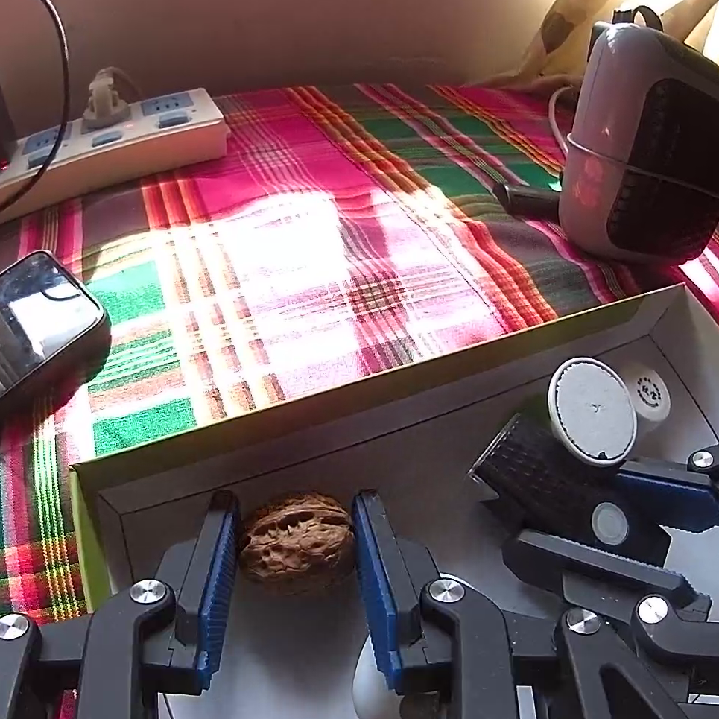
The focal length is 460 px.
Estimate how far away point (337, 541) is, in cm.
10.2
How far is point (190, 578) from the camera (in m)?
0.083
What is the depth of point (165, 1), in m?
0.272
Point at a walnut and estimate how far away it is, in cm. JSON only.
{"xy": [296, 542], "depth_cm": 10.1}
